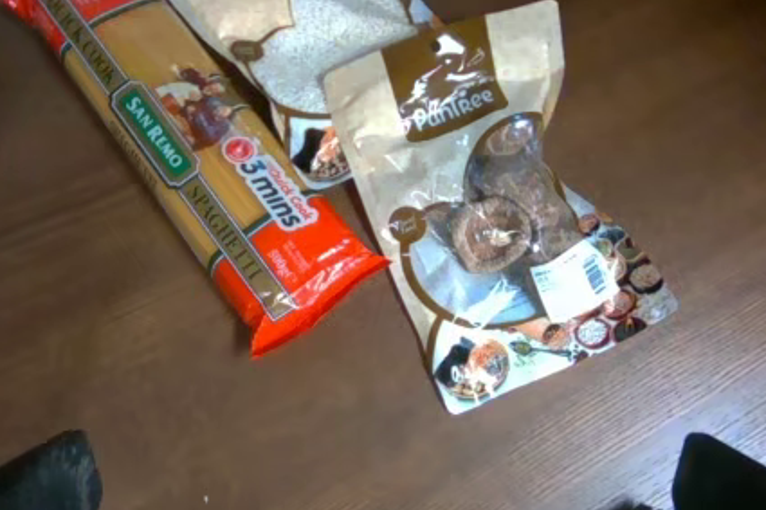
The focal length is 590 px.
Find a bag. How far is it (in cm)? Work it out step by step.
Position in the image: (530, 285)
Endpoints: (430, 32), (564, 366)
Size in pixels = √((564 − 430)² + (366 − 32)²) = 360 px
True size ≈ 22.6 cm
Distance = focal length × true size ÷ size in pixels = 590 × 22.6 ÷ 360 = 37.0 cm
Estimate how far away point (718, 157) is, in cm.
41.6
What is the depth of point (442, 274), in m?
0.37
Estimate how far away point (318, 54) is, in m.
0.41
